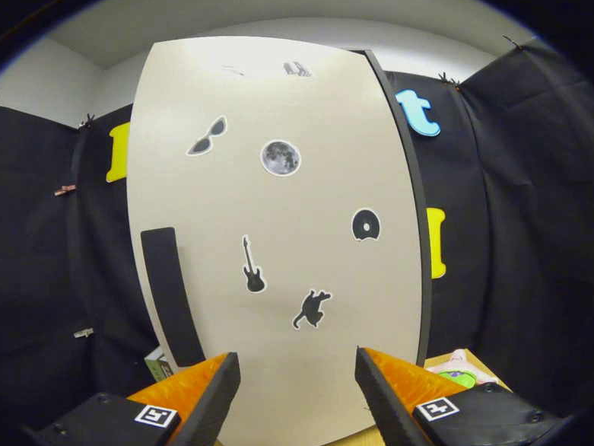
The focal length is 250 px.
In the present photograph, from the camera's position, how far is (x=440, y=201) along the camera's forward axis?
0.987m

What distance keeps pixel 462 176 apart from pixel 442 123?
1.070 feet

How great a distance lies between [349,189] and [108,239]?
3.082ft

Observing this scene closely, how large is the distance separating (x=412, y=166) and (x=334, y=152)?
138 millimetres

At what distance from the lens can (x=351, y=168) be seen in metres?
0.329

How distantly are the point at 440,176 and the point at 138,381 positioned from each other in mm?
1737

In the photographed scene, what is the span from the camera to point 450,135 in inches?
39.85

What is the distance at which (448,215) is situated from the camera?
98.3 cm

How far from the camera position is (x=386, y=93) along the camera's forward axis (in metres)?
0.363

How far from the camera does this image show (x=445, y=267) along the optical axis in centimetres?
97.8

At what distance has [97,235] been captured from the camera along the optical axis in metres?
0.769

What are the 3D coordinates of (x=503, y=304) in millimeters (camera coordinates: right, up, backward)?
(1019, -411, -846)

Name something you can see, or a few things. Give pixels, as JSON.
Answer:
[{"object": "tall cream cabinet door", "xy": [272, 256]}]

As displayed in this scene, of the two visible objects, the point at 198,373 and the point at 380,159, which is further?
the point at 380,159

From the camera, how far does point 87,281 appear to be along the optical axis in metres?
0.729

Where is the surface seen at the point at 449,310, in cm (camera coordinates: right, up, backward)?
(73.6, -45.8, -96.4)

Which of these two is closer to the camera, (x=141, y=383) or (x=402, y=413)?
(x=402, y=413)

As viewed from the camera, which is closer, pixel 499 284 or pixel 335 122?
pixel 335 122
